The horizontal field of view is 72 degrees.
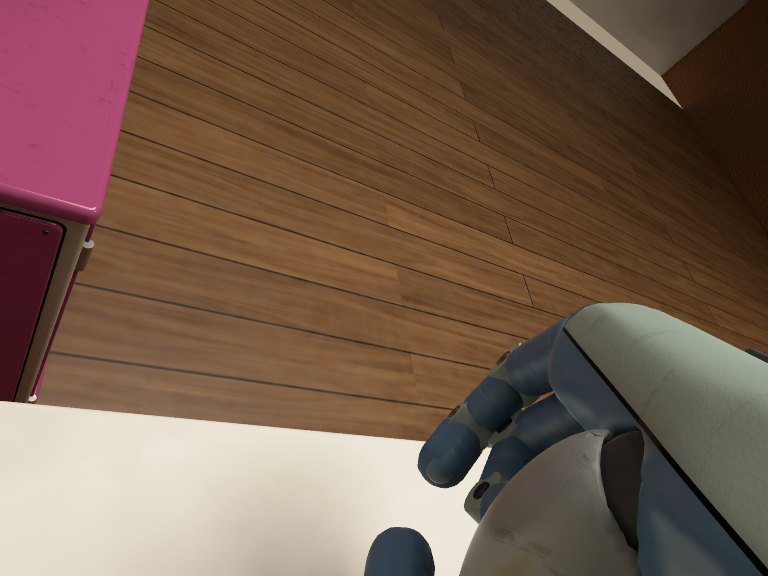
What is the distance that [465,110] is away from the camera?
2359mm

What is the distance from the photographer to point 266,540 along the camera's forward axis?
0.168 meters

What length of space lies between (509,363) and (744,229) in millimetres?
5320

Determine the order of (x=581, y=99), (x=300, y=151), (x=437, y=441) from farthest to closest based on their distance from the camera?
1. (x=581, y=99)
2. (x=300, y=151)
3. (x=437, y=441)

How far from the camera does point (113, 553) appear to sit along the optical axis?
0.143 meters

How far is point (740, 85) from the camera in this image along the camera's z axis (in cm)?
543.8

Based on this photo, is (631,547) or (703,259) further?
(703,259)

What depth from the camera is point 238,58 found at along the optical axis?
62.06 inches

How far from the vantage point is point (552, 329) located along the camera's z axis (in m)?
0.124

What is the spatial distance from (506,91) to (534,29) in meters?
1.427

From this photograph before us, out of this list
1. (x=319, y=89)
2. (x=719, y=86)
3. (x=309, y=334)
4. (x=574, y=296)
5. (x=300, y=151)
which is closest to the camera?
(x=309, y=334)

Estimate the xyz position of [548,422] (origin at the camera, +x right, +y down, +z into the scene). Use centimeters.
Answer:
(4.1, 3.4, 13.2)

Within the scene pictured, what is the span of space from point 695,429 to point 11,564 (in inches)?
6.06

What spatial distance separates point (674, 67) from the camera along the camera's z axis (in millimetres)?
6112

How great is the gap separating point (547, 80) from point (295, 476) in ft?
11.924

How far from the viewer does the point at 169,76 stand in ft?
4.472

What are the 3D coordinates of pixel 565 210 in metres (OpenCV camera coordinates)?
(0.835, -0.356, 2.428)

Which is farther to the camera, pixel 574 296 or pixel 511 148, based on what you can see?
pixel 511 148

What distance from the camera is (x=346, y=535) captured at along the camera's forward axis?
184mm

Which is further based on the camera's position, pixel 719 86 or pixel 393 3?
pixel 719 86

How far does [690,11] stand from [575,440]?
276.56 inches

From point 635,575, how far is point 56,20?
504mm

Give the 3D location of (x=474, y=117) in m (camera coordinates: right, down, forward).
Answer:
(0.407, -0.767, 2.376)
